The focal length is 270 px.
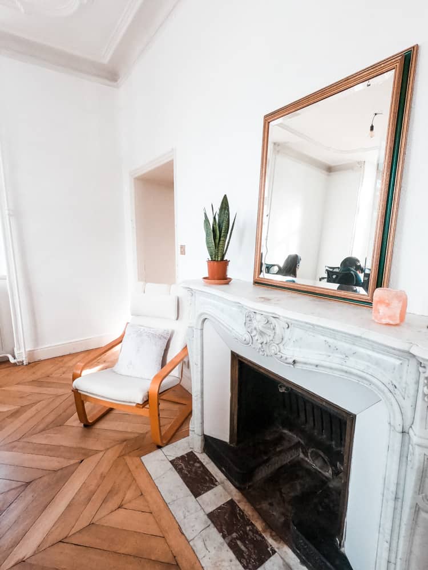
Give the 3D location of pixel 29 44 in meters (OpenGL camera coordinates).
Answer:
(-1.77, 2.31, -2.55)

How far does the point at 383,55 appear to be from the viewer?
997 millimetres

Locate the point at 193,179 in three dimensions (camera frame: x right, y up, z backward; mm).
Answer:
(-160, 834, -2088)

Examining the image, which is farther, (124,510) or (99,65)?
(99,65)

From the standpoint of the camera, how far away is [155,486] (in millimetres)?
1475

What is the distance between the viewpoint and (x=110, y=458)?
5.49ft

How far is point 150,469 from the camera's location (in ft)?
5.19

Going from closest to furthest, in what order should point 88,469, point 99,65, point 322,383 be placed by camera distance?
point 322,383
point 88,469
point 99,65

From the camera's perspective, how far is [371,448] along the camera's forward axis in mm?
891

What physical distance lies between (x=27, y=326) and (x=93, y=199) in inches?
63.5

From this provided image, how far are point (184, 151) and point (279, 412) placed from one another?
2075 millimetres

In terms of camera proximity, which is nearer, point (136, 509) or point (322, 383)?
point (322, 383)

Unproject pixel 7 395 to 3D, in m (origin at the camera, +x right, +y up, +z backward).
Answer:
(-1.82, -0.98, -2.34)

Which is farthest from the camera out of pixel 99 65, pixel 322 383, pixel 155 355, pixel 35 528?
pixel 99 65

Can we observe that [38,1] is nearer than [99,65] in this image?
Yes

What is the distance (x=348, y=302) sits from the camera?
1101mm

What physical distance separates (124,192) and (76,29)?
1.47 m

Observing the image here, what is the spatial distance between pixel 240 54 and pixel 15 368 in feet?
11.3

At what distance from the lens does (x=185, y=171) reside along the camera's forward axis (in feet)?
7.13

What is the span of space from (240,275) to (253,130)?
86cm

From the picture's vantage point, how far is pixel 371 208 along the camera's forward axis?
41.3 inches

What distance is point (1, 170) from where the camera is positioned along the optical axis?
2.56m

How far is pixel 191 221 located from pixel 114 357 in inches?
71.2
